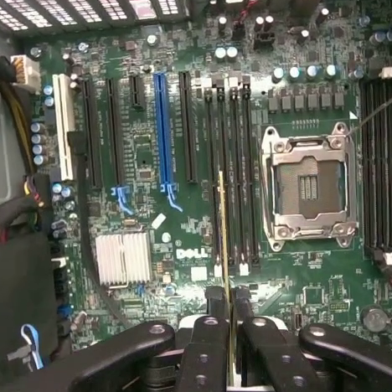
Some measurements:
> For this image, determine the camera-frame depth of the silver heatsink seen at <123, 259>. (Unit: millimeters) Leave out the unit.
282
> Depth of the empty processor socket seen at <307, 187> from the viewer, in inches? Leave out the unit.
10.7
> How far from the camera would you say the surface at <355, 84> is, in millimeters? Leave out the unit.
265
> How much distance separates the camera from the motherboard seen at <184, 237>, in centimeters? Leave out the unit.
28.4
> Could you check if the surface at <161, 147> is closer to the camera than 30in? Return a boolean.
True
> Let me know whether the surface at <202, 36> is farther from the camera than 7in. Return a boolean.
True
